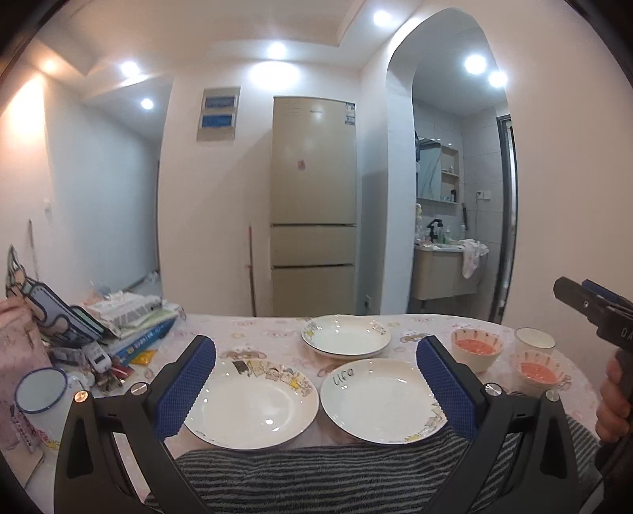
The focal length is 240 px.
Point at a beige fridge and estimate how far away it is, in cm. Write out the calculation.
Position in the image: (313, 182)
Edges: (270, 206), (356, 206)
Apparent size = 356 - 270 = 86 px
Real size: about 51.4 cm
Distance from the camera = focal length * real size / apparent size = 240 * 51.4 / 86 = 143.4 cm
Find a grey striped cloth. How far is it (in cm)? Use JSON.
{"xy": [300, 471], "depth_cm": 17.6}
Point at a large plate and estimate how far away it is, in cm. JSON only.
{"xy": [381, 400], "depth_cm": 32.7}
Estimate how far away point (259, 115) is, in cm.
164.7
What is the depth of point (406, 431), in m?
0.252
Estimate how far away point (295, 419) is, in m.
0.294
